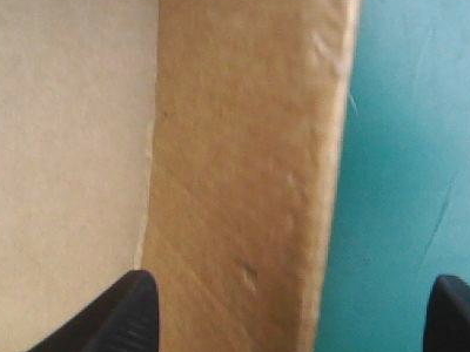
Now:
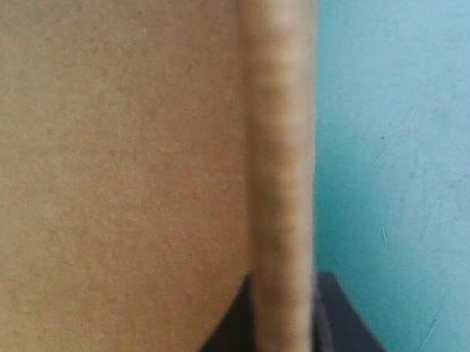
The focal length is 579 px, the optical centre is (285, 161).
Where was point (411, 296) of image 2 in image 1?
[411, 183]
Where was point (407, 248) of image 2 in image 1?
[393, 115]
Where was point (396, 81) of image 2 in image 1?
out of view
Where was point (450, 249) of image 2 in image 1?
[459, 103]
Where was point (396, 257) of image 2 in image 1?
[380, 132]
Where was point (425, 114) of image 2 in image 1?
out of view
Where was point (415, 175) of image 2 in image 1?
out of view
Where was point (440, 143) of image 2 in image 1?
out of view
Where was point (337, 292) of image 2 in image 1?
on the gripper
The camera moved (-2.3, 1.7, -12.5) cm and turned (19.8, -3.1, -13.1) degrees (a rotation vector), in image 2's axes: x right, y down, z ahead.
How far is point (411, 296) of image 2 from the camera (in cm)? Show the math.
Match in image 1: (411, 183)
Lens distortion: small
Without the rotation = (411, 183) rotated by (-19.8, 3.1, 13.1) degrees = (423, 431)
Parallax in y = 431 − 296 = 135 px
Pixels from centre = 431 − 161 = 270 px
Depth = (focal length × move down − pixels from centre × move ahead) ÷ parallax = (579 × 1.7 − 270 × (-12.5)) ÷ 135 = (984.3 − (-3375)) ÷ 135 = 4359.3 ÷ 135 = 32.3 cm
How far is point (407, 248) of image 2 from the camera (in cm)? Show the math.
Match in image 1: (393, 115)
Lens distortion: small
Without the rotation = (393, 115) rotated by (-19.8, 3.1, 13.1) degrees = (415, 349)
Parallax in y = 349 − 248 = 101 px
Pixels from centre = 349 − 161 = 188 px
Depth = (focal length × move down − pixels from centre × move ahead) ÷ parallax = (579 × 1.7 − 188 × (-12.5)) ÷ 101 = (984.3 − (-2350)) ÷ 101 = 3334.3 ÷ 101 = 33.0 cm
